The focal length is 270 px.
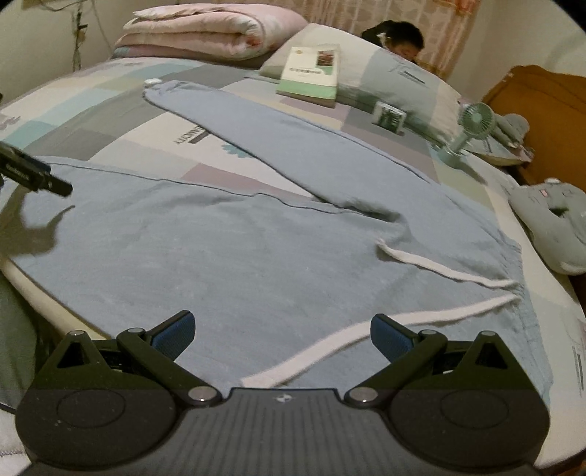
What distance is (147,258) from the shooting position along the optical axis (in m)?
0.242

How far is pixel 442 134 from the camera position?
0.646 meters

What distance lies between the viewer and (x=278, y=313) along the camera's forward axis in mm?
233

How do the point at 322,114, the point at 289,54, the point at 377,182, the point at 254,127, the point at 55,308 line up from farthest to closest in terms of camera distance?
the point at 289,54
the point at 322,114
the point at 254,127
the point at 377,182
the point at 55,308

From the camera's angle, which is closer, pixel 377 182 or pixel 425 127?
pixel 377 182

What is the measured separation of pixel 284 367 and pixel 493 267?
33.9cm

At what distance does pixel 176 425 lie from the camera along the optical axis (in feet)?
0.146

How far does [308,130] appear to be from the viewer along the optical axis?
0.508m

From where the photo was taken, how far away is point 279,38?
80.6cm

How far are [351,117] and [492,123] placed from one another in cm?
38.4

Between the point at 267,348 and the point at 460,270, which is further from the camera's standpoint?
the point at 460,270

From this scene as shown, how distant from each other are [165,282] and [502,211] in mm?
717

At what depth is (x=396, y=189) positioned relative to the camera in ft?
1.358

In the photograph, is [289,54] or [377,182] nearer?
[377,182]

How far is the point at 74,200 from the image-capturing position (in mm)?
271

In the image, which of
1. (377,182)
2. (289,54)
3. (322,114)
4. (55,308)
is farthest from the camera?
(289,54)

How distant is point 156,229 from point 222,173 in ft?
0.454

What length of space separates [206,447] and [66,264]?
272 millimetres

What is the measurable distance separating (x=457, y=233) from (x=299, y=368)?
0.334 meters

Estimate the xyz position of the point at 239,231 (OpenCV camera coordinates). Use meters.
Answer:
(-0.047, -0.024, 0.288)

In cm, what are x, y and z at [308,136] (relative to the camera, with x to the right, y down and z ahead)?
(4.8, -22.2, 48.6)

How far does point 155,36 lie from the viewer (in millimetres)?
858

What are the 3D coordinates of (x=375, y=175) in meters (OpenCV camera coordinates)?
(0.155, -0.131, 0.429)
